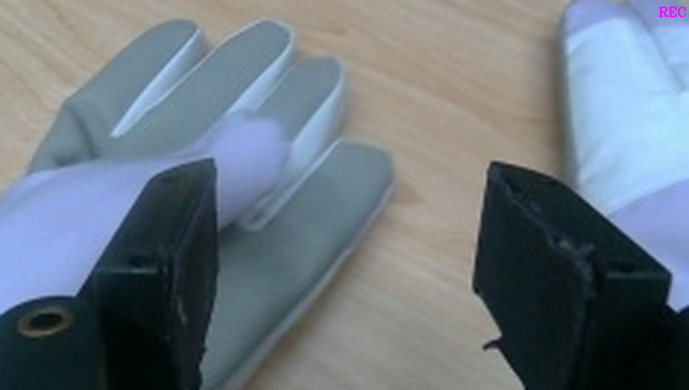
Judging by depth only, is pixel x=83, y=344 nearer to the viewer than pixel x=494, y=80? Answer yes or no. yes
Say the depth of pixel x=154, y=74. 23 centimetres
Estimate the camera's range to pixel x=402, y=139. 25 centimetres
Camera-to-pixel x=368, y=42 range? 28 centimetres
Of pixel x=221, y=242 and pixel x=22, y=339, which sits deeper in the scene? pixel x=221, y=242
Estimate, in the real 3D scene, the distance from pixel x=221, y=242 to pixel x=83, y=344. 13 centimetres
